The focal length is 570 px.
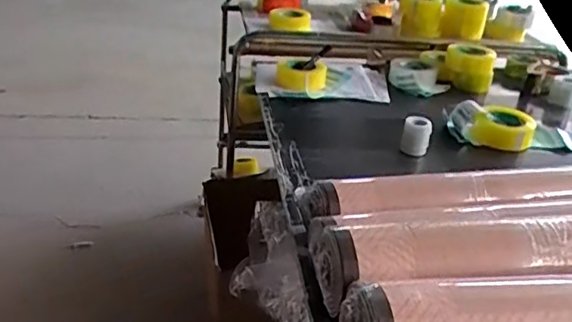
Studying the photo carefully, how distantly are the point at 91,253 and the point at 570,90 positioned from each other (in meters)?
1.72

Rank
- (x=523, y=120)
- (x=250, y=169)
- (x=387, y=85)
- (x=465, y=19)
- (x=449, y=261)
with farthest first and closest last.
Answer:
(x=250, y=169) → (x=465, y=19) → (x=387, y=85) → (x=523, y=120) → (x=449, y=261)

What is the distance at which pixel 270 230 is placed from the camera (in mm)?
1229

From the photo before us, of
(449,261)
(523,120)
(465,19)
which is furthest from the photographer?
(465,19)

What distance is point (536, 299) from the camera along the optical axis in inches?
20.48

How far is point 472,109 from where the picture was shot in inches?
48.14

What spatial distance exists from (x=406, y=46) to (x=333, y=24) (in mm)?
273

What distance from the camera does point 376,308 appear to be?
492 millimetres

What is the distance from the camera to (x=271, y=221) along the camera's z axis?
1.22 m

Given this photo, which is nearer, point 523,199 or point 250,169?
point 523,199

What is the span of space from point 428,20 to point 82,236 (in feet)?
4.85

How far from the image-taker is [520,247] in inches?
23.85

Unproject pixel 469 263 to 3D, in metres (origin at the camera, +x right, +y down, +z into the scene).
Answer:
(0.191, 0.107, 0.592)

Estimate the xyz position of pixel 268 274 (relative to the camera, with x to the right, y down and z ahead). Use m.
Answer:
(-0.038, 0.241, 1.204)

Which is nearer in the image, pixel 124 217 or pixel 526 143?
pixel 526 143

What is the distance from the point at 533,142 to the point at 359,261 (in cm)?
78.2

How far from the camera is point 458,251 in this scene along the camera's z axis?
1.951 ft

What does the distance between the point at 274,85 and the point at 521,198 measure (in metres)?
0.72

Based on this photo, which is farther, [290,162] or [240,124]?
[240,124]

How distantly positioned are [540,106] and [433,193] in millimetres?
789

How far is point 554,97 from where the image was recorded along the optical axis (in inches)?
57.43

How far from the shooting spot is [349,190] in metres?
0.85

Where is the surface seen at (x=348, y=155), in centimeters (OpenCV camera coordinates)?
(12.6, -1.1, 114.6)
